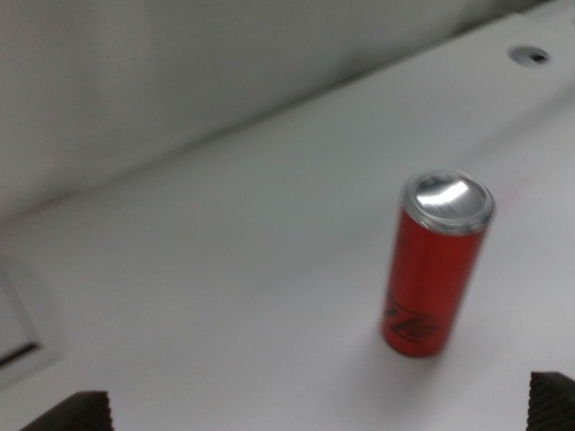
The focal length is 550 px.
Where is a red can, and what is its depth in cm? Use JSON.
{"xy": [446, 213], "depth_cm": 29.2}
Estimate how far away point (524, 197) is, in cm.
48.8
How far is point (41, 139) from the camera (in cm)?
43.1
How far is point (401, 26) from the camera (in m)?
0.657
